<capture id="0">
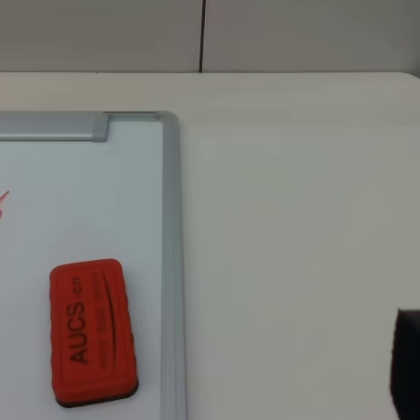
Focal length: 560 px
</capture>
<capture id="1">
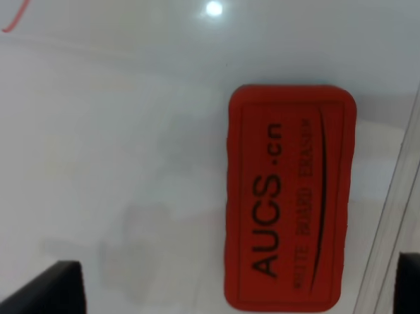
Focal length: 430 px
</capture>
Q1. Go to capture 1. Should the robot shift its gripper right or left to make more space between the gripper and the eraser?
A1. Left

